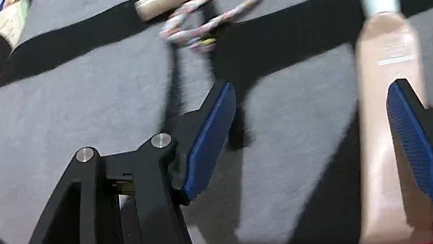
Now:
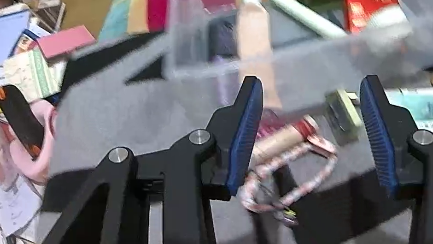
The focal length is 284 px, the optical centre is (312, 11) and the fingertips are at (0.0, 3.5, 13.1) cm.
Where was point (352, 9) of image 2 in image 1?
out of view
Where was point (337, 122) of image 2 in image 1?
out of view
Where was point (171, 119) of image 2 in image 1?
out of view
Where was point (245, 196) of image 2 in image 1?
[168, 26]
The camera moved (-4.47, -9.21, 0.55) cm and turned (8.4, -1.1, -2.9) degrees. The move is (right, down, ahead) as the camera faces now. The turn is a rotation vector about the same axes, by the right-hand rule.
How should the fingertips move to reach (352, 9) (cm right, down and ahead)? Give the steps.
Match in image 1: out of view, so can't triangulate
Depth ~ 26.6 cm
Right of the camera = (x - centre x) * depth / focal length = (352 - 312) * 26.6 / 284 = 3.7 cm
Down from the camera = (y - centre y) * depth / focal length = (9 - 11) * 26.6 / 284 = -0.2 cm
From the fingertips = (right, down, depth) - fingertips = (3.7, -0.2, 26.6) - (0.0, 3.5, 13.1) = (3.7, -3.7, 13.5) cm
Would closing now pinch that exact spot? no
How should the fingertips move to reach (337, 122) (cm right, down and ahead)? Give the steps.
Match in image 1: out of view, so can't triangulate
Depth ~ 19.1 cm
Right of the camera ~ 1.8 cm
Down from the camera ~ 7.9 cm
From the fingertips = (right, down, depth) - fingertips = (1.8, 7.9, 19.1) - (0.0, 3.5, 13.1) = (1.8, 4.4, 6.0) cm
Would closing now pinch that exact spot? no
